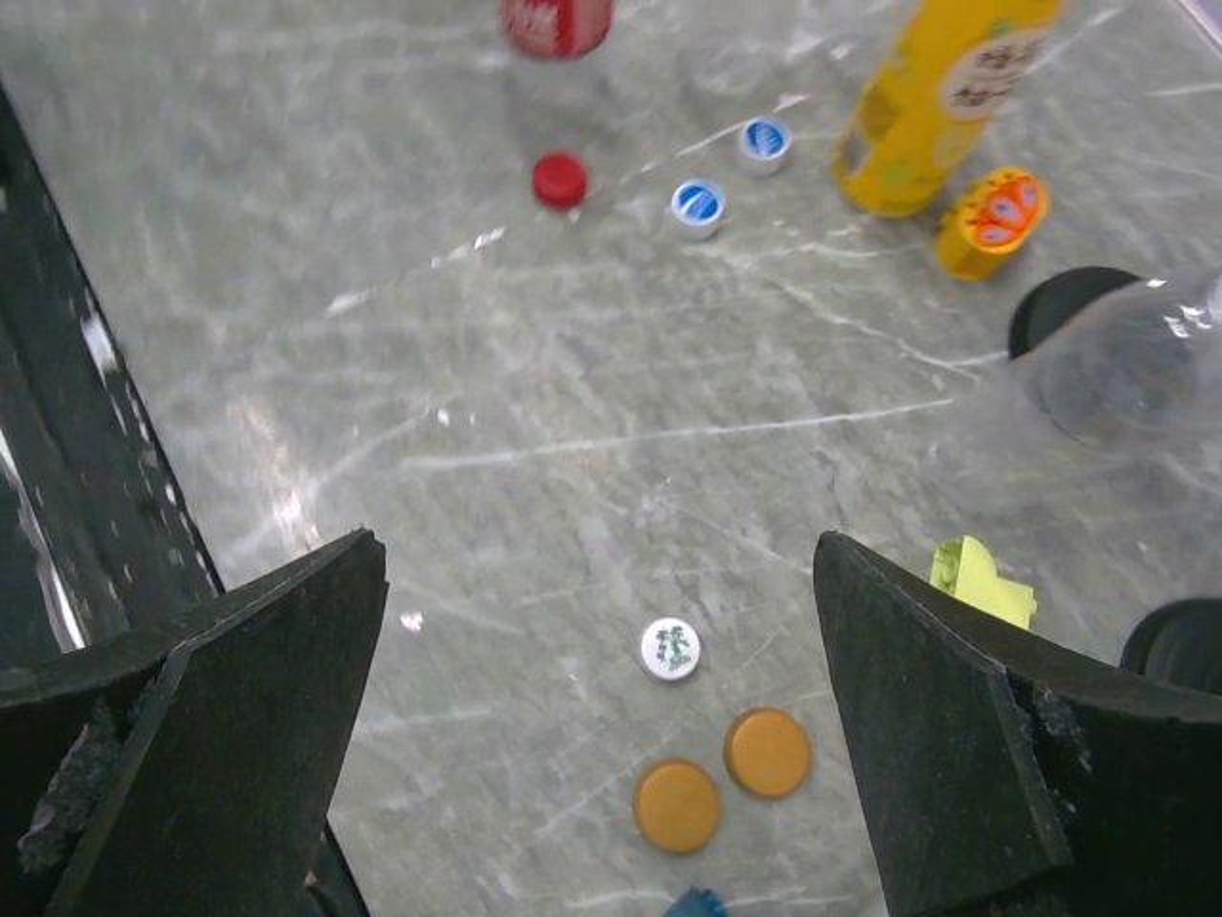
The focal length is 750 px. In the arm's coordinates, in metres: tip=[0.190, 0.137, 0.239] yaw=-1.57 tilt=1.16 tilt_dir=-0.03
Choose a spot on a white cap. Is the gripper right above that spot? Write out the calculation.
White cap: pixel (669, 640)
Spot straight below the gripper: (584, 625)
Offset right in the image ≈ 0.041 m
Offset up in the image ≈ -0.008 m
Image right, in the arm's axes = (cos(yaw), sin(yaw)) = (cos(-1.57), sin(-1.57)) = (0.001, -1.000)
Image up, in the arm's axes = (-sin(yaw), cos(yaw)) = (1.000, 0.001)
Move = offset right × image right + offset up × image up = 0.041 × (0.001, -1.000) + (-0.008) × (1.000, 0.001) = (-0.008, -0.041) m
Target = tip + move = (0.190, 0.137) + (-0.008, -0.041) = (0.182, 0.096) m
Length of the move = √((-0.008)² + (-0.041)²) = 0.042 m
Lined up (within 0.02 m)? 0.042 ≥ 0.02, so no
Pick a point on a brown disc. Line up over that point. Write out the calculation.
Brown disc: pixel (676, 803)
Spot straight below the gripper: (584, 625)
Offset right in the image ≈ 0.044 m
Offset up in the image ≈ -0.081 m
Image right, in the arm's axes = (cos(yaw), sin(yaw)) = (cos(-1.57), sin(-1.57)) = (0.001, -1.000)
Image up, in the arm's axes = (-sin(yaw), cos(yaw)) = (1.000, 0.001)
Move = offset right × image right + offset up × image up = 0.044 × (0.001, -1.000) + (-0.081) × (1.000, 0.001) = (-0.081, -0.044) m
Target = tip + move = (0.190, 0.137) + (-0.081, -0.044) = (0.109, 0.093) m
Length of the move = √((-0.081)² + (-0.044)²) = 0.092 m
Already lined up (within 0.02 m)? 0.092 ≥ 0.02, so no
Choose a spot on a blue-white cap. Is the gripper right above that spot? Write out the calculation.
Blue-white cap: pixel (766, 138)
Spot straight below the gripper: (584, 625)
Offset right in the image ≈ 0.102 m
Offset up in the image ≈ 0.282 m
Image right, in the arm's axes = (cos(yaw), sin(yaw)) = (cos(-1.57), sin(-1.57)) = (0.001, -1.000)
Image up, in the arm's axes = (-sin(yaw), cos(yaw)) = (1.000, 0.001)
Move = offset right × image right + offset up × image up = 0.102 × (0.001, -1.000) + 0.282 × (1.000, 0.001) = (0.282, -0.102) m
Target = tip + move = (0.190, 0.137) + (0.282, -0.102) = (0.472, 0.035) m
Length of the move = √(0.282² + (-0.102)²) = 0.300 m
Lined up (within 0.02 m)? 0.300 ≥ 0.02, so no
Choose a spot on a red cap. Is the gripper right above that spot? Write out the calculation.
Red cap: pixel (558, 180)
Spot straight below the gripper: (584, 625)
Offset right in the image ≈ -0.021 m
Offset up in the image ≈ 0.247 m
Image right, in the arm's axes = (cos(yaw), sin(yaw)) = (cos(-1.57), sin(-1.57)) = (0.001, -1.000)
Image up, in the arm's axes = (-sin(yaw), cos(yaw)) = (1.000, 0.001)
Move = offset right × image right + offset up × image up = -0.021 × (0.001, -1.000) + 0.247 × (1.000, 0.001) = (0.247, 0.021) m
Target = tip + move = (0.190, 0.137) + (0.247, 0.021) = (0.437, 0.158) m
Length of the move = √(0.247² + 0.021²) = 0.248 m
Lined up (within 0.02 m)? 0.248 ≥ 0.02, so no
